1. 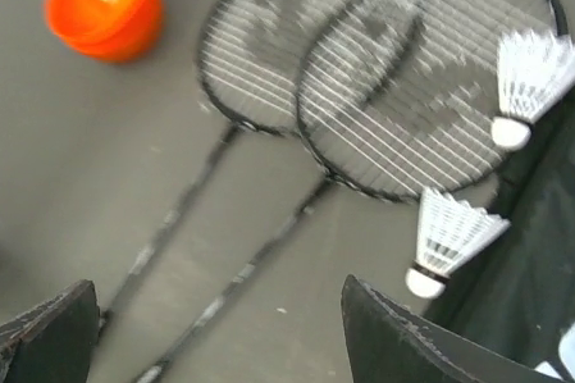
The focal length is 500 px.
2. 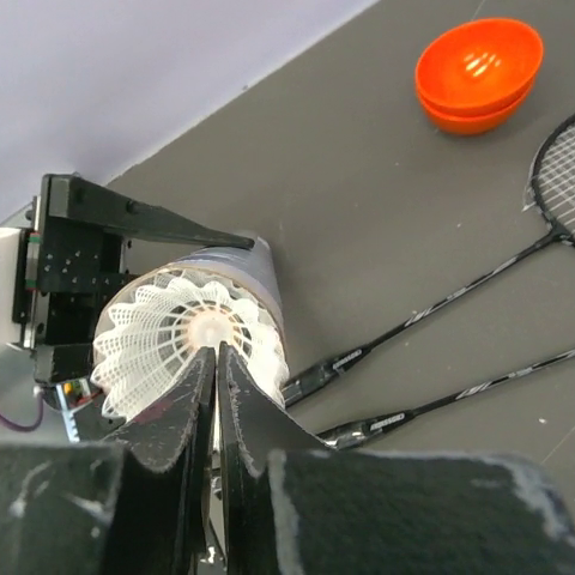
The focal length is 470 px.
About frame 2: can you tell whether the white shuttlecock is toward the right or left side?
left
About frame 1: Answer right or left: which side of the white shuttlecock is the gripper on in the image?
left
